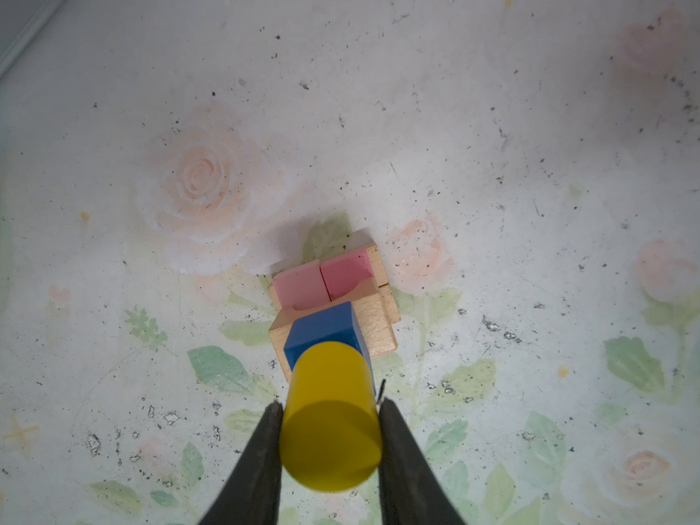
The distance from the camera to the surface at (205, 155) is 18.5 centimeters.
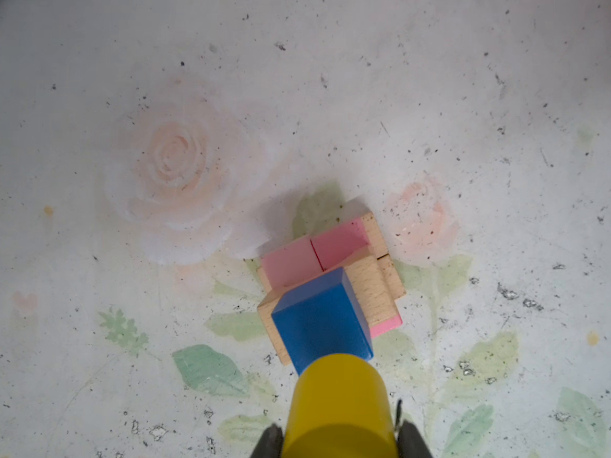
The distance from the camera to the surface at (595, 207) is 19.2 centimeters.
